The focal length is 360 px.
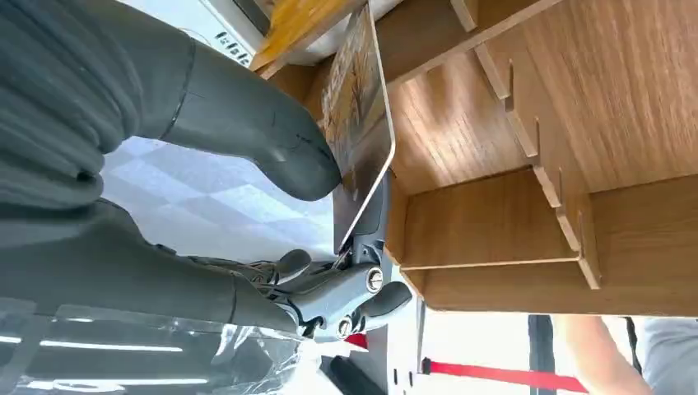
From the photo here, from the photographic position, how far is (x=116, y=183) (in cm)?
268.3

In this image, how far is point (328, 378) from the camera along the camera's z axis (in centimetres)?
114.1

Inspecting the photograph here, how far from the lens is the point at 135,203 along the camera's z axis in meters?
3.050

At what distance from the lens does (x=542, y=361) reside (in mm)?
2952

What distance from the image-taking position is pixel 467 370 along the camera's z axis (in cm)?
140.3

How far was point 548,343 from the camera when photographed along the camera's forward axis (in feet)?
9.903
